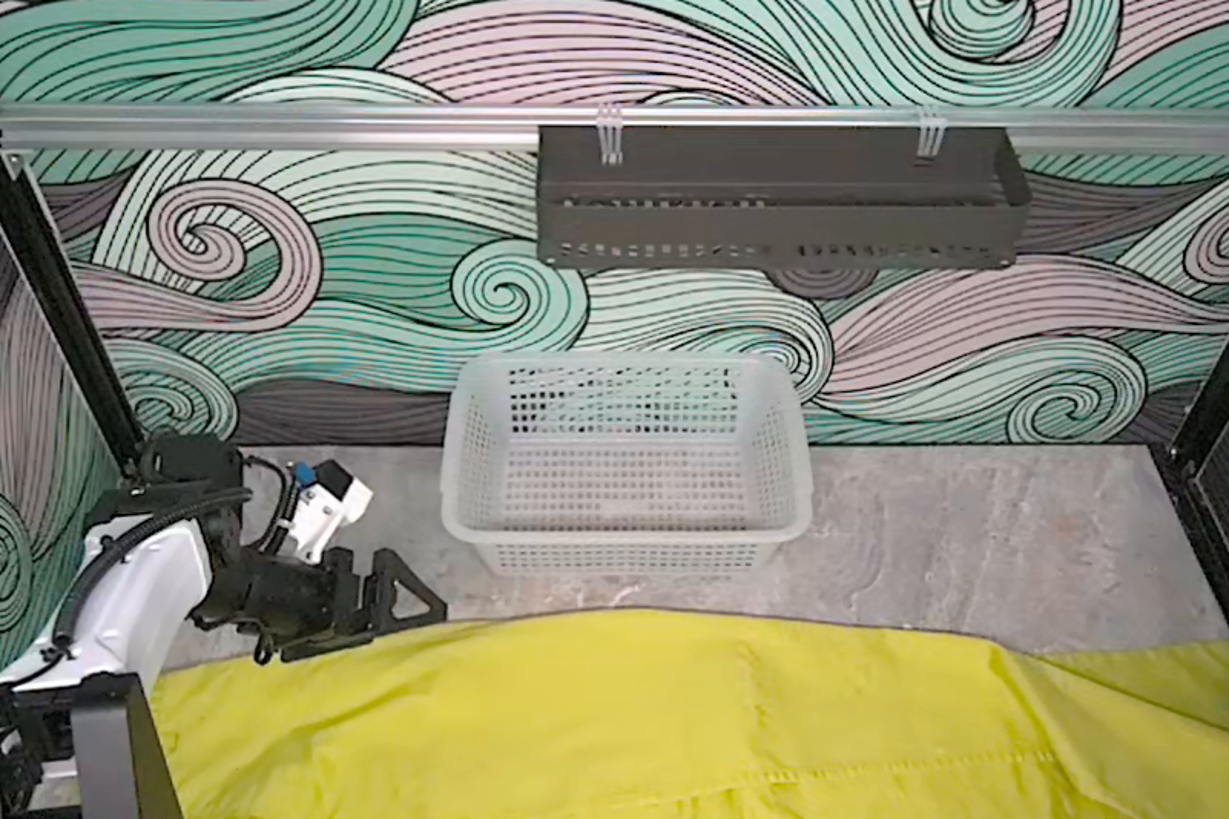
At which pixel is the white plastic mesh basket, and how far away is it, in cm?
(565, 467), 121.4 cm
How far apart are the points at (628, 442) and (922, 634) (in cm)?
37.8
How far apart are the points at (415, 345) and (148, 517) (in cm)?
57.0
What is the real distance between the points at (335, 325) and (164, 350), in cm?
18.6
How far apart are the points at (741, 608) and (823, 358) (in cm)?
29.7
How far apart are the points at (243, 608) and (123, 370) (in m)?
0.531
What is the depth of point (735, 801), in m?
0.953
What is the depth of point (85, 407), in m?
1.190
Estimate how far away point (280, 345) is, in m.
1.168
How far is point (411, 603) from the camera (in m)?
1.110
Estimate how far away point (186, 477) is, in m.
0.782
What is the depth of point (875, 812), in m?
0.959
